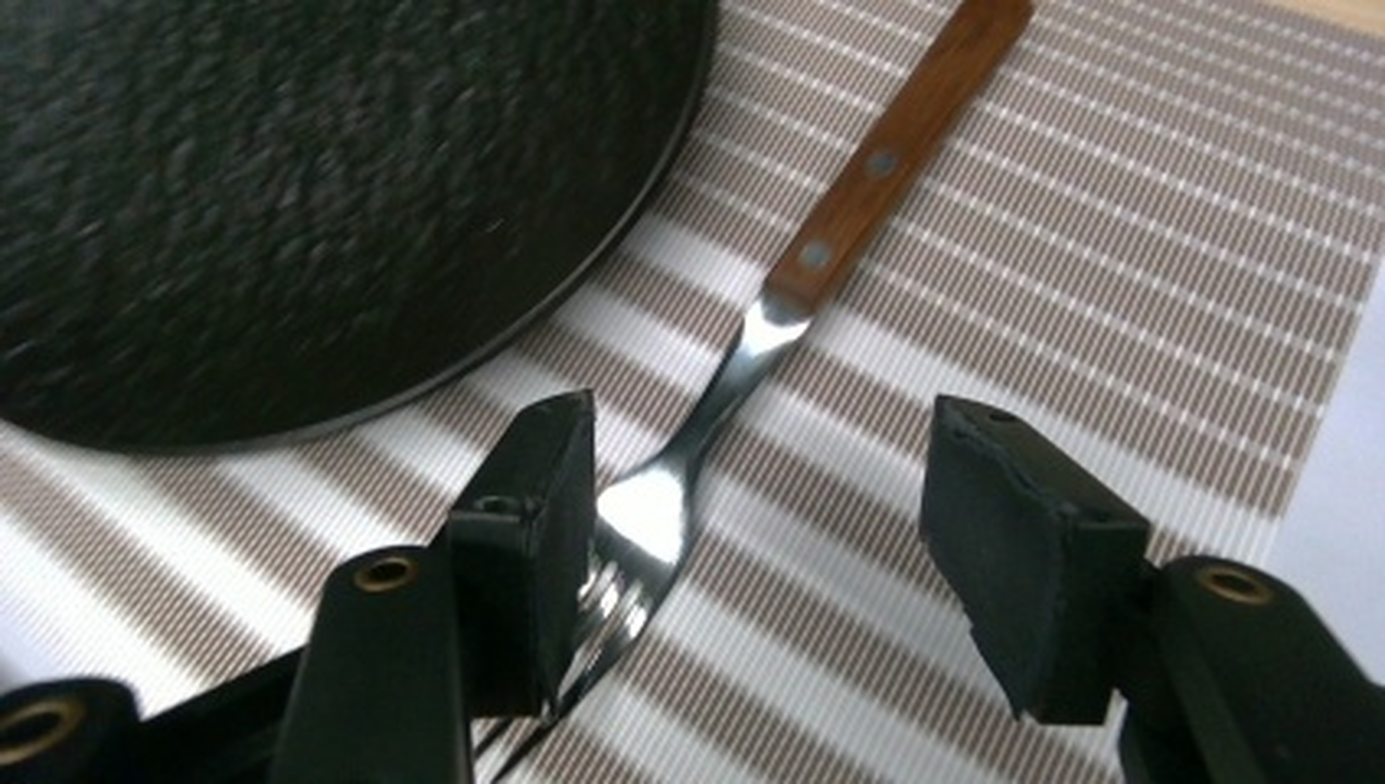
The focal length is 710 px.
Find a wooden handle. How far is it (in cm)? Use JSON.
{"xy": [955, 70], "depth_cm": 16.4}
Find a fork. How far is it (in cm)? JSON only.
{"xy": [648, 521], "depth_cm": 14.8}
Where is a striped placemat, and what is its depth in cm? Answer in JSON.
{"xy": [1112, 279], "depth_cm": 15.6}
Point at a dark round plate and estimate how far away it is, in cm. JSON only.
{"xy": [318, 184], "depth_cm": 17.4}
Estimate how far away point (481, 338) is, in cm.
14.1
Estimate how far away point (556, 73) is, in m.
0.171
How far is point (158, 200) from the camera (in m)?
0.177
